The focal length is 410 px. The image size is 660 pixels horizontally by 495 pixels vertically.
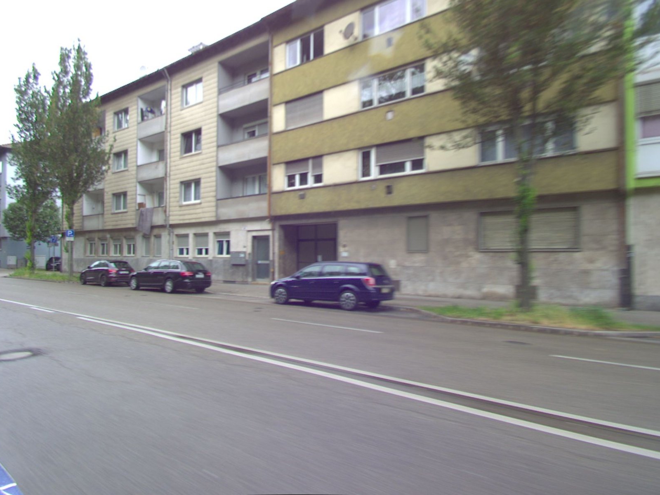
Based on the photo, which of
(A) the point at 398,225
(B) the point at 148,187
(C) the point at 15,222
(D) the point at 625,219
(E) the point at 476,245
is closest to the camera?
(D) the point at 625,219

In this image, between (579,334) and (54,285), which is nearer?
(579,334)

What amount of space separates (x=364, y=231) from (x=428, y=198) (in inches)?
125

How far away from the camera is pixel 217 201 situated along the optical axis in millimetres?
22710

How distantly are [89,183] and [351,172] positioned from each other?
17419 mm

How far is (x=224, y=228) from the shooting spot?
22.6 m

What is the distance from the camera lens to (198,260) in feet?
80.1

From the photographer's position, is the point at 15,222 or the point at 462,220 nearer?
the point at 462,220

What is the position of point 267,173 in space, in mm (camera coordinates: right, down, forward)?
(-3404, -3911, 22082)

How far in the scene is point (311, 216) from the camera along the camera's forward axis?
18.8 meters

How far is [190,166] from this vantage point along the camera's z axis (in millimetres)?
24138

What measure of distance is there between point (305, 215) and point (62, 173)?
53.4 feet

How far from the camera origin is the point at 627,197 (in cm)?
1228

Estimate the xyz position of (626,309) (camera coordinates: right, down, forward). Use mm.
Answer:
(8564, 1743, 12608)

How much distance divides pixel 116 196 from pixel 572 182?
27.7 m

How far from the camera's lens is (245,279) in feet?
70.8

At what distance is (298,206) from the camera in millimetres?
19288

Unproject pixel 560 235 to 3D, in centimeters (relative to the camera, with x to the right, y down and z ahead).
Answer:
(731, -37, 1369)

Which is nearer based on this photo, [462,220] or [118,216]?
[462,220]

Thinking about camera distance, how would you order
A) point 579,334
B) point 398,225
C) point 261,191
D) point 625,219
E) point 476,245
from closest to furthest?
point 579,334 → point 625,219 → point 476,245 → point 398,225 → point 261,191

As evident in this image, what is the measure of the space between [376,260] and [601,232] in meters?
7.58

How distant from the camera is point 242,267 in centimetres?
2150

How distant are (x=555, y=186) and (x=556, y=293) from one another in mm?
3253
